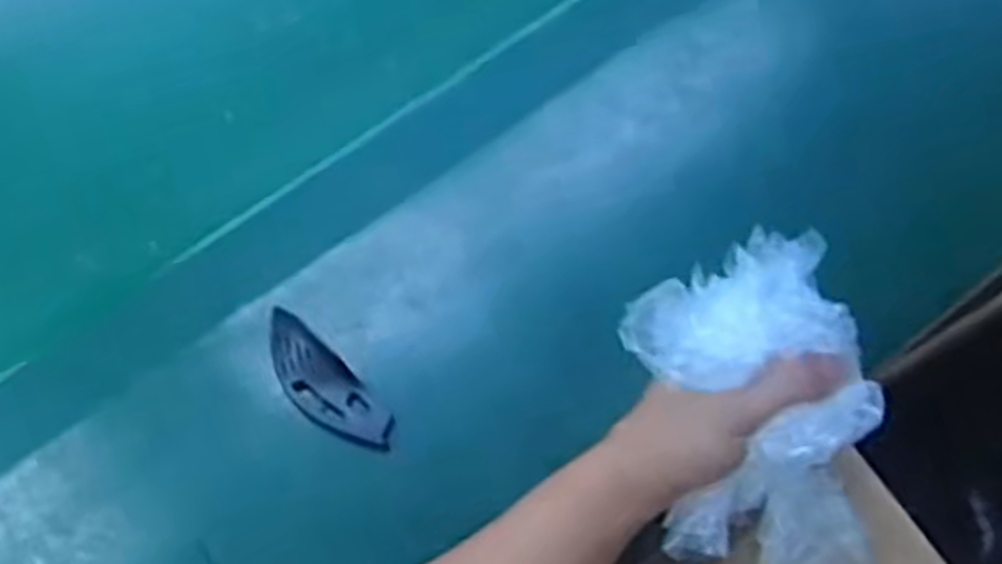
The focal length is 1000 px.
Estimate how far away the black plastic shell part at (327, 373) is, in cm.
56.3
